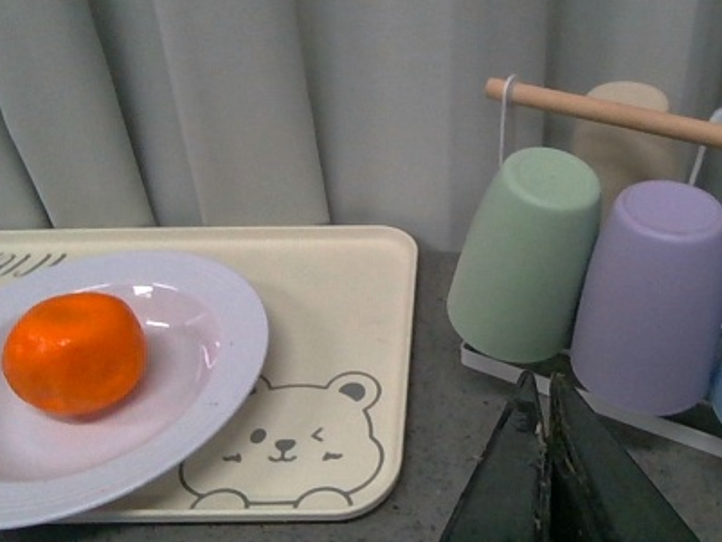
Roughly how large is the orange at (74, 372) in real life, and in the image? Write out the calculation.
Real size ~ 7.2 cm
Edges: (74, 294), (74, 415)
Size in the image = 415 - 294 = 121 px
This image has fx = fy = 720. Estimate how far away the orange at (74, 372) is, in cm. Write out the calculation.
Depth = focal length * real size / size in the image = 720 * 7.2 / 121 = 42.8 cm
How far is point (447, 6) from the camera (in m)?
0.483
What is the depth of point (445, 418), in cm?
44.9
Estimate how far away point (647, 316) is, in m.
0.346
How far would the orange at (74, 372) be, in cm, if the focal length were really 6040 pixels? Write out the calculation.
Depth = focal length * real size / size in the image = 6040 * 7.2 / 121 = 359.4 cm
